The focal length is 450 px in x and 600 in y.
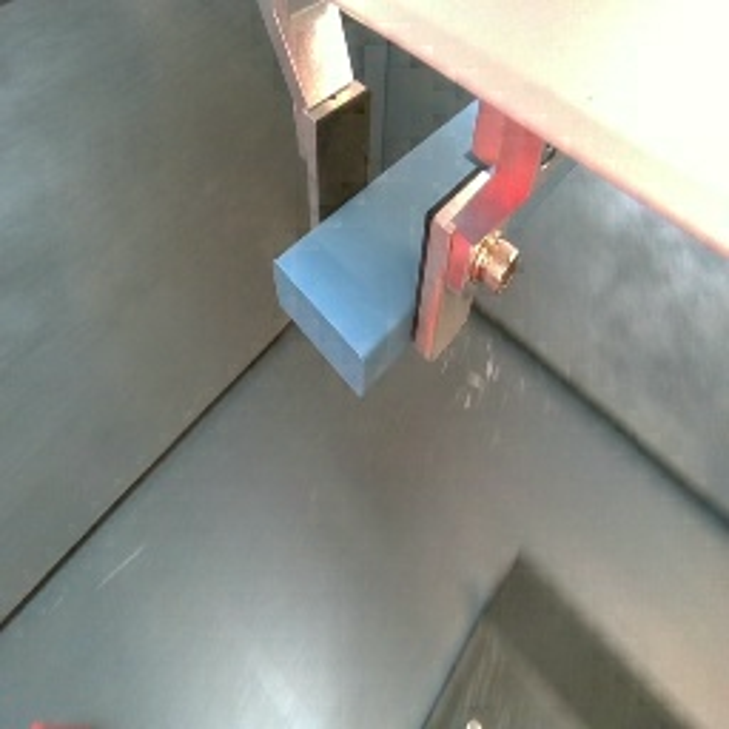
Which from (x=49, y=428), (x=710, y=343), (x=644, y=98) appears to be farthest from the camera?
(x=710, y=343)

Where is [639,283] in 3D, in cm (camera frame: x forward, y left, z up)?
(30.7, -19.7, 4.4)

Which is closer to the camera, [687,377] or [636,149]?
[636,149]

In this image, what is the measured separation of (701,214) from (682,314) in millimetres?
293

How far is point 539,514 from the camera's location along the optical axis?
0.300m

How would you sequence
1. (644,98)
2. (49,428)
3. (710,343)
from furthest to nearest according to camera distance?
(710,343) > (49,428) > (644,98)

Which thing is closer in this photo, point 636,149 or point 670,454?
point 636,149

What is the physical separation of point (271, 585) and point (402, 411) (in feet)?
0.418

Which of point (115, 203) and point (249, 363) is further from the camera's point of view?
point (249, 363)

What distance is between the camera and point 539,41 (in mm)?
68

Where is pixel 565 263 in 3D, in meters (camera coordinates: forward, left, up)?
(0.328, -0.155, 0.058)

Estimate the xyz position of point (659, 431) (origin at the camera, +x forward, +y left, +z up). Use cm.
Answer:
(30.6, -21.0, -3.3)

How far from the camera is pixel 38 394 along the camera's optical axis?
0.855 feet

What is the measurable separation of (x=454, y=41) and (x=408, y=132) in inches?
12.56

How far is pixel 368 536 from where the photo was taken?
0.291 metres

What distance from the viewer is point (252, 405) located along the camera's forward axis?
0.328 meters

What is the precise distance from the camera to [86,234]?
26.8cm

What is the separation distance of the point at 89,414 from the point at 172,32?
0.625 ft

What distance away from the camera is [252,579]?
0.914 feet

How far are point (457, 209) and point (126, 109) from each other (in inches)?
9.78

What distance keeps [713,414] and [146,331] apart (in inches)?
14.80

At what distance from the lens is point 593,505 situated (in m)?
0.303

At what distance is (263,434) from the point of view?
12.57 inches
